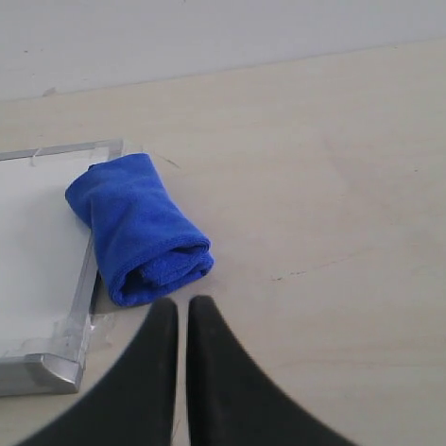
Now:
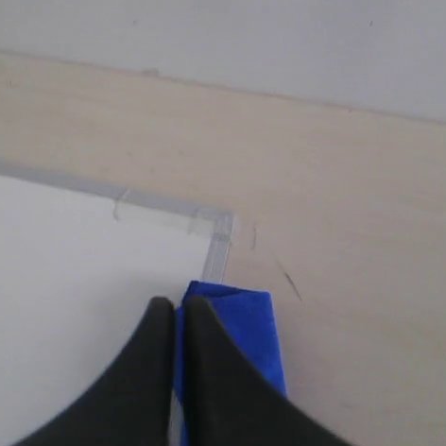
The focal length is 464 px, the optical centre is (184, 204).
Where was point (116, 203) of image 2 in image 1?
[31, 158]
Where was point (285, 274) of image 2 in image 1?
[167, 159]
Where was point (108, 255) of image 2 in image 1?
[27, 184]
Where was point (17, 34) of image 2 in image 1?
out of view
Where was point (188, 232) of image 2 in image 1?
[90, 158]
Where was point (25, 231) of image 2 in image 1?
out of view
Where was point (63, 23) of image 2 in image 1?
out of view
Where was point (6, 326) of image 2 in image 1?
out of view
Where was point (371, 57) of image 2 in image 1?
[199, 29]
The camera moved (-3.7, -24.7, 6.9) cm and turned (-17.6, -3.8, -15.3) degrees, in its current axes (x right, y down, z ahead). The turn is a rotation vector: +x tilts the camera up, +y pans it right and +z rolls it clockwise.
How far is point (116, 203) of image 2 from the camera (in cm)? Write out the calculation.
Match in image 1: (31, 158)
Lens distortion: small
Without the rotation = (31, 158) rotated by (17.6, 3.8, 15.3) degrees = (90, -31)
Parallax in y = -31 - 203 = -234 px
Pixels from centre = -31 - 204 = -235 px
Depth = (focal length · move down - pixels from centre · move ahead) / parallax = (464 · (-24.7) - (-235) · 6.9) / (-234) = (-11460.8 - (-1621.5)) / (-234) = -9839.3 / (-234) = 42.0 cm
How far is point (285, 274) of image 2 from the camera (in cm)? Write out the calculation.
Match in image 1: (167, 159)
Lens distortion: small
Without the rotation = (167, 159) rotated by (17.6, 3.8, 15.3) degrees = (231, 8)
Parallax in y = 8 - 274 = -266 px
Pixels from centre = 8 - 204 = -196 px
Depth = (focal length · move down - pixels from centre · move ahead) / parallax = (464 · (-24.7) - (-196) · 6.9) / (-266) = (-11460.8 - (-1352.4)) / (-266) = -10108.4 / (-266) = 38.0 cm
